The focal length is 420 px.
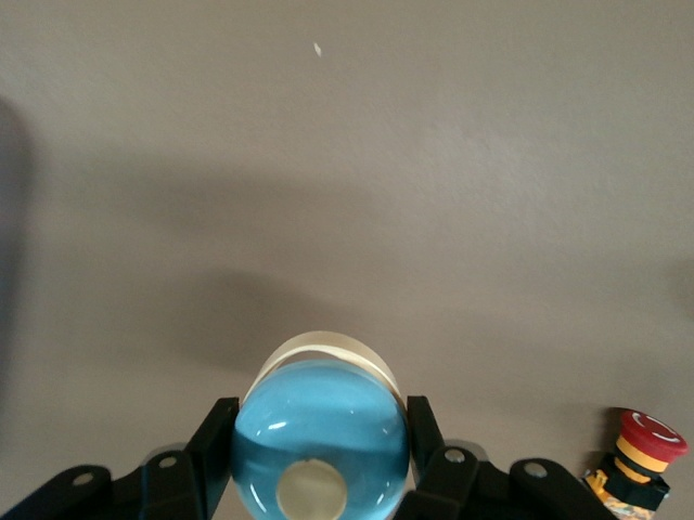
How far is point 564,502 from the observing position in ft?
0.302

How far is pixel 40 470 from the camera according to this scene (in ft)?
0.979

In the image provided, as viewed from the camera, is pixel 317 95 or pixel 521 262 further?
pixel 521 262

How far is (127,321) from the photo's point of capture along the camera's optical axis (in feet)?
0.909

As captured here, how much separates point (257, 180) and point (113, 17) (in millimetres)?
123

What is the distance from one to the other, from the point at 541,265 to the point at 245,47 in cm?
22.9

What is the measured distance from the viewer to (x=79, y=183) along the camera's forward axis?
0.850ft

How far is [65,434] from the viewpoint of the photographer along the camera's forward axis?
29.3 centimetres

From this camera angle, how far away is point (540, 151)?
0.259 metres

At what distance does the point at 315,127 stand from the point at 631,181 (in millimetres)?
202

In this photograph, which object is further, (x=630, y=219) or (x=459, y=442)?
(x=459, y=442)

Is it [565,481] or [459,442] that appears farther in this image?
[459,442]

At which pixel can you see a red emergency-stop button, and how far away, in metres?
(648, 440), 0.268 metres

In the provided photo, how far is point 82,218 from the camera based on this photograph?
0.864ft

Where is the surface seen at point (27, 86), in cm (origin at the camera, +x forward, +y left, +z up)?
(24.8, 19.2, 10.5)

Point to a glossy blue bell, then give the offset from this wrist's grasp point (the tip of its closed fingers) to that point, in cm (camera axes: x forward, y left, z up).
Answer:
(320, 440), offset (-4.3, -0.2, 0.8)

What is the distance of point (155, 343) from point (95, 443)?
90 mm

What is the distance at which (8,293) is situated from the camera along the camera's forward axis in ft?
0.893

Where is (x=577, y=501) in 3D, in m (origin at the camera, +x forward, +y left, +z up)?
(0.092, -0.051, -0.053)
